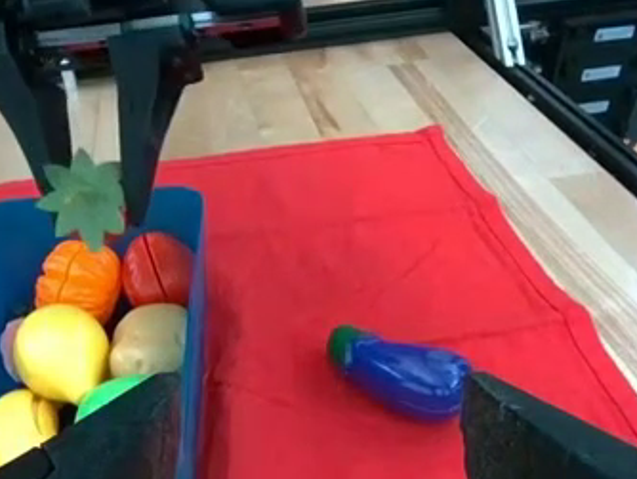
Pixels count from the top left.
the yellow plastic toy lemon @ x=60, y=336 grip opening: 4.1 centimeters.
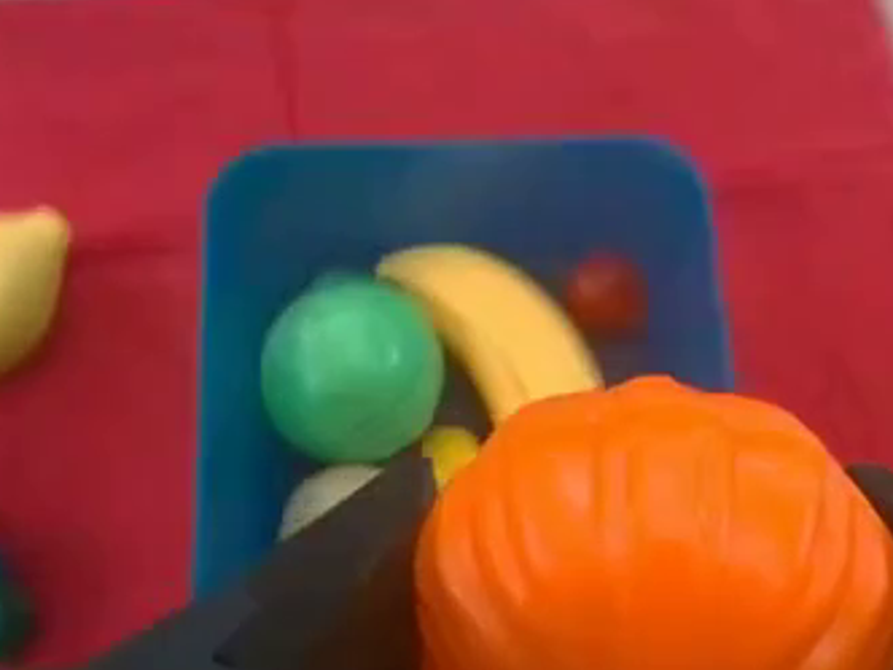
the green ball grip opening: 4.6 centimeters.
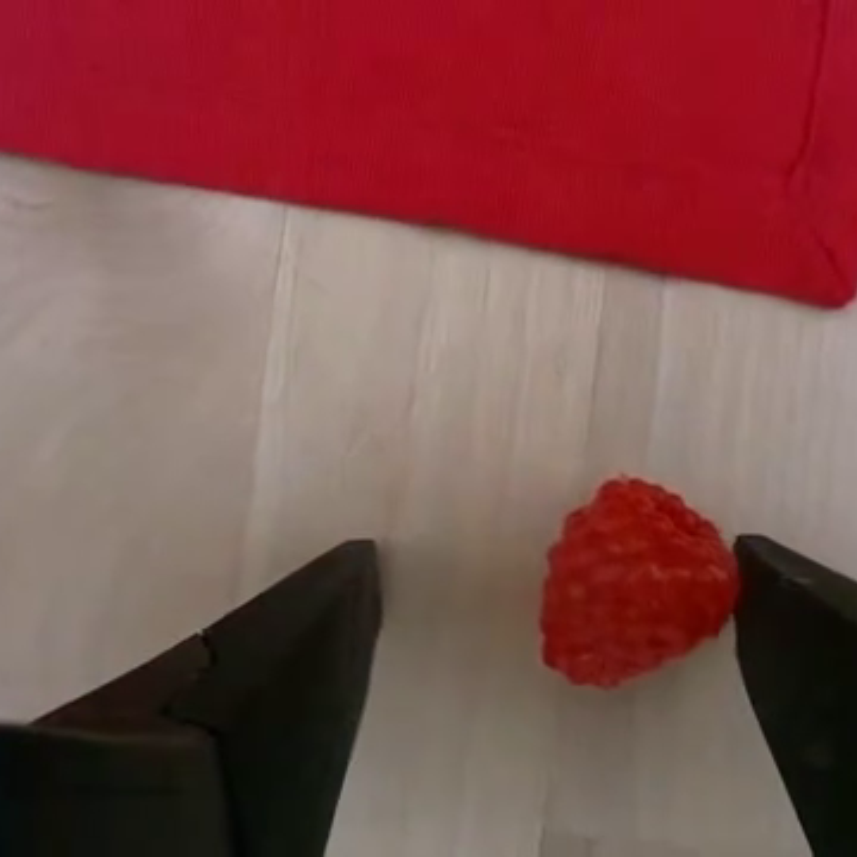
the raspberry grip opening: 2.0 centimeters.
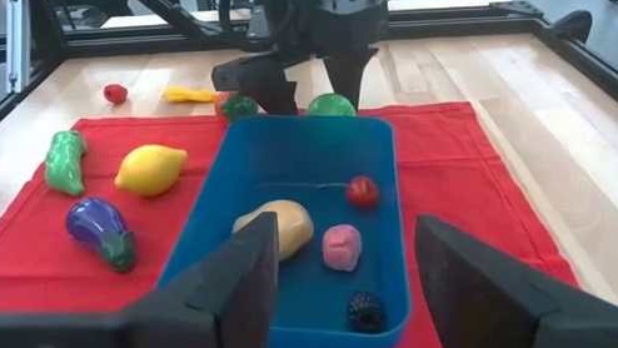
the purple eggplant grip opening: 3.1 centimeters.
